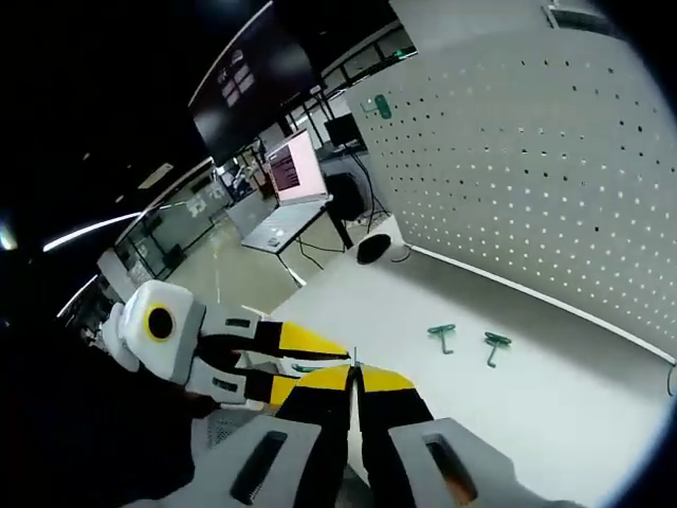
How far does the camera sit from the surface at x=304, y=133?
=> approximately 604 millimetres
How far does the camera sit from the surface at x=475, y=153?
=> approximately 235 millimetres
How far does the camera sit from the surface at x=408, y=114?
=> approximately 272 millimetres
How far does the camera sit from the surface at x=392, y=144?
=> approximately 343 millimetres
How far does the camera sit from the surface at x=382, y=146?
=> approximately 366 millimetres
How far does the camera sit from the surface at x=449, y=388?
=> approximately 242 millimetres
